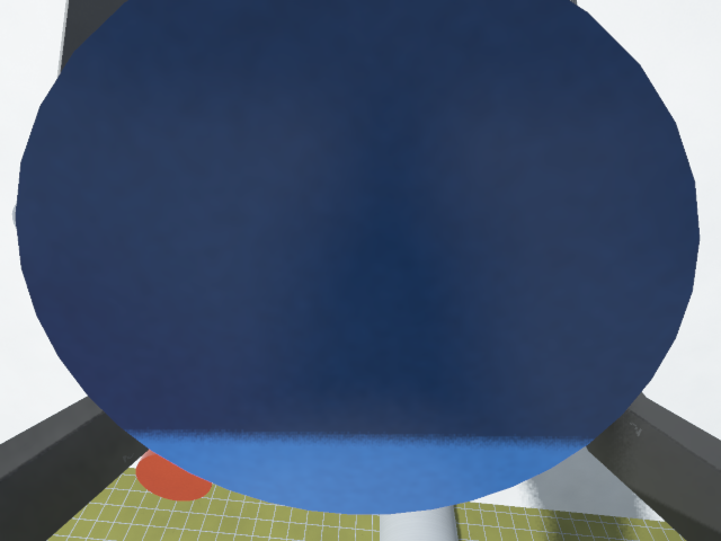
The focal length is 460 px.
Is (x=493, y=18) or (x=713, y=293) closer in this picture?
(x=493, y=18)

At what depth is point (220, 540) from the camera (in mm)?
487

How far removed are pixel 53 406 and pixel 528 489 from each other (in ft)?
1.145

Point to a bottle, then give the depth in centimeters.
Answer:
[357, 240], 1.9 centimeters

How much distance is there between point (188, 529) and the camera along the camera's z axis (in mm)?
493

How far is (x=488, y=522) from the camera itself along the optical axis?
53.7cm

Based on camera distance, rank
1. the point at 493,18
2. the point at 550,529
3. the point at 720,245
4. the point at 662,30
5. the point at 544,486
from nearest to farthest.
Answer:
the point at 493,18 → the point at 662,30 → the point at 720,245 → the point at 544,486 → the point at 550,529

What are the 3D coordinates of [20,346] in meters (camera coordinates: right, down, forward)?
(-0.216, 0.048, 0.292)

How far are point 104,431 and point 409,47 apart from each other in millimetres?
109

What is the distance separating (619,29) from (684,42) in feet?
0.093

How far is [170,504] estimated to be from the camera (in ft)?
1.686

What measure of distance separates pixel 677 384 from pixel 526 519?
0.340 meters

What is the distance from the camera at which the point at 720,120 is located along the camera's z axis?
0.679ft

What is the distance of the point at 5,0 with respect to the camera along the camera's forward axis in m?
0.193

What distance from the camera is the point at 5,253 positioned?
0.257 m

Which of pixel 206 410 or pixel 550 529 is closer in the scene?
pixel 206 410

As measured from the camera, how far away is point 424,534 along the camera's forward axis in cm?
48.0

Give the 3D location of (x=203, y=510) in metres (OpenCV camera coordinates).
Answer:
(-0.175, 0.267, 0.513)
